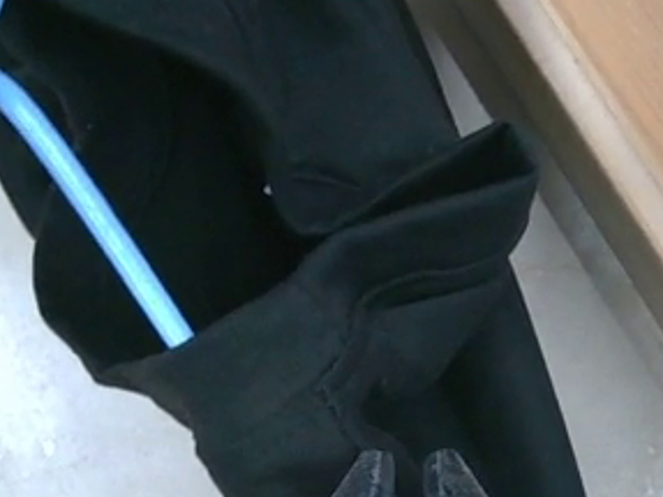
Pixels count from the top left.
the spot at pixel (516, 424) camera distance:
19.9 cm
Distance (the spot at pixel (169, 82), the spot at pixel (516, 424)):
10.2 cm
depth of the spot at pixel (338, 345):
14.8 cm
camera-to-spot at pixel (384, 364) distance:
16.1 cm
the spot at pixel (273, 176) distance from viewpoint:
19.0 cm
